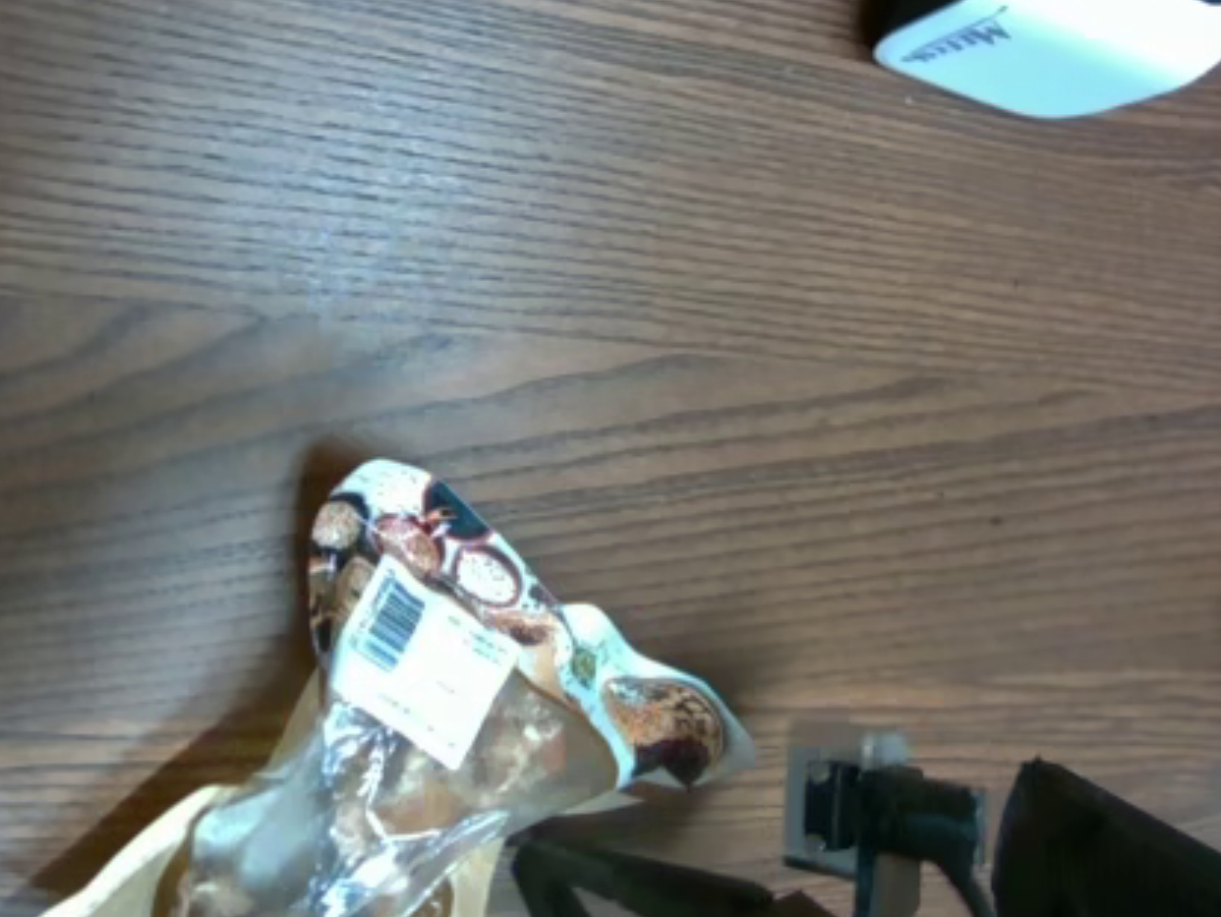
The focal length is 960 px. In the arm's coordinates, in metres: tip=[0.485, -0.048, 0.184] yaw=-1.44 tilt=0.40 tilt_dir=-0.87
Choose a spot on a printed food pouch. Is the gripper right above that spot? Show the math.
Printed food pouch: pixel (502, 712)
Spot straight below the gripper: (247, 441)
Offset right in the image ≈ 0.061 m
Offset up in the image ≈ -0.073 m
Image right, in the arm's axes = (cos(yaw), sin(yaw)) = (cos(-1.44), sin(-1.44)) = (0.130, -0.991)
Image up, in the arm's axes = (-sin(yaw), cos(yaw)) = (0.991, 0.130)
Move = offset right * image right + offset up * image up = 0.061 * (0.130, -0.991) + (-0.073) * (0.991, 0.130) = (-0.064, -0.070) m
New position = tip + move = (0.485, -0.048) + (-0.064, -0.070) = (0.421, -0.118) m
Distance to move = sqrt((-0.064)^2 + (-0.070)^2) = 0.095 m
Lined up (within 0.02 m)? 0.095 >= 0.02, so no
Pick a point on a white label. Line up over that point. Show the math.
White label: pixel (423, 664)
Spot straight below the gripper: (247, 441)
Offset right in the image ≈ 0.039 m
Offset up in the image ≈ -0.056 m
Image right, in the arm's axes = (cos(yaw), sin(yaw)) = (cos(-1.44), sin(-1.44)) = (0.130, -0.991)
Image up, in the arm's axes = (-sin(yaw), cos(yaw)) = (0.991, 0.130)
Move = offset right * image right + offset up * image up = 0.039 * (0.130, -0.991) + (-0.056) * (0.991, 0.130) = (-0.050, -0.046) m
New position = tip + move = (0.485, -0.048) + (-0.050, -0.046) = (0.435, -0.094) m
Distance to move = sqrt((-0.050)^2 + (-0.046)^2) = 0.068 m
Lined up already (within 0.02 m)? 0.068 >= 0.02, so no
